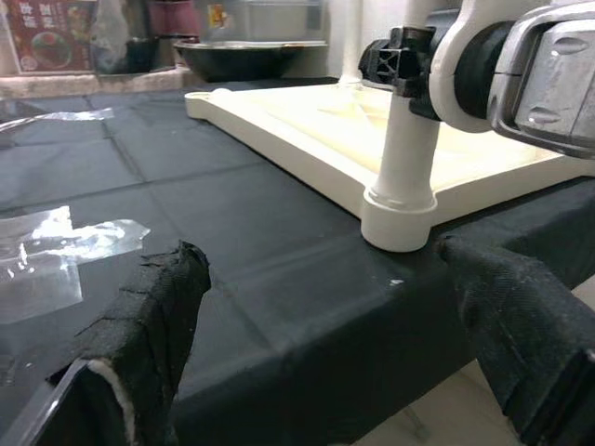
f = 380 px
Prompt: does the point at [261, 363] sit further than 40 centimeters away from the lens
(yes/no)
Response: no

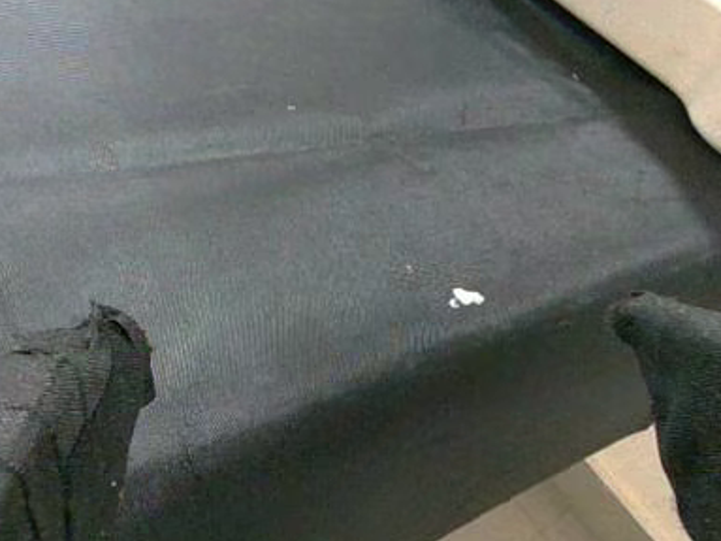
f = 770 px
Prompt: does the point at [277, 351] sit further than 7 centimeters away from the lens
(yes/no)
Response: yes

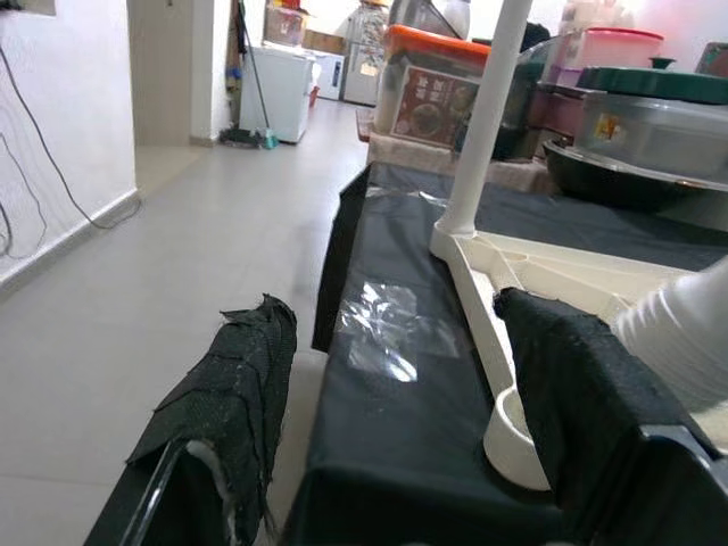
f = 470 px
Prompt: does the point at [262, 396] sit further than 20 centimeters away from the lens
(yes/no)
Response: no

